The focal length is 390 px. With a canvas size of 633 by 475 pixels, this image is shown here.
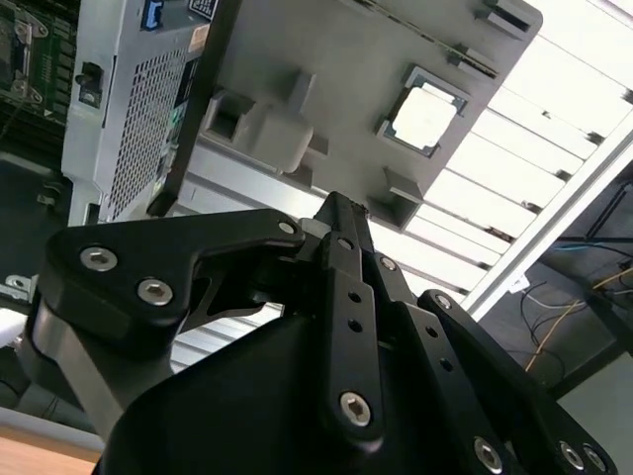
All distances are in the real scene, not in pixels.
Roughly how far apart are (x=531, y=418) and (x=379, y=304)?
44 mm

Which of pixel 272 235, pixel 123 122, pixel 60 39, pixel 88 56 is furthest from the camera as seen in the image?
pixel 60 39

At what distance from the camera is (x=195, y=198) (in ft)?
1.298

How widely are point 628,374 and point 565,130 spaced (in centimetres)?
171.0

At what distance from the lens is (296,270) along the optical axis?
110mm

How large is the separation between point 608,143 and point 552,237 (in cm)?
10.2

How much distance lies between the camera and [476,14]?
0.968 feet

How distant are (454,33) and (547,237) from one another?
0.230 m

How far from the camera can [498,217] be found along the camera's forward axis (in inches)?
15.49

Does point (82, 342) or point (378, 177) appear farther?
point (378, 177)

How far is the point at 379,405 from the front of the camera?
0.065 meters

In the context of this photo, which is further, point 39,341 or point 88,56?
point 88,56

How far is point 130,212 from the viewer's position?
293 mm

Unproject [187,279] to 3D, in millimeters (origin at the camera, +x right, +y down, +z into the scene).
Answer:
(-25, 9, 78)

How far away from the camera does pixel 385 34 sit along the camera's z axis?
12.01 inches

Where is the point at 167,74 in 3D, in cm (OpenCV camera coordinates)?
(-9.4, -10.3, 24.9)

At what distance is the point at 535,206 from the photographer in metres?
0.390

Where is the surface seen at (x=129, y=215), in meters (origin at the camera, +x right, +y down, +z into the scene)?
(-0.140, -0.015, 0.294)

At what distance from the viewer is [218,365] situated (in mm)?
68

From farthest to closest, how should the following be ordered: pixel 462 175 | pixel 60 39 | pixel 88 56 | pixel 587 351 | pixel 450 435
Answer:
pixel 587 351, pixel 462 175, pixel 60 39, pixel 88 56, pixel 450 435

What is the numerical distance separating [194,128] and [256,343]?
0.302m

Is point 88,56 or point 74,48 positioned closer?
point 88,56
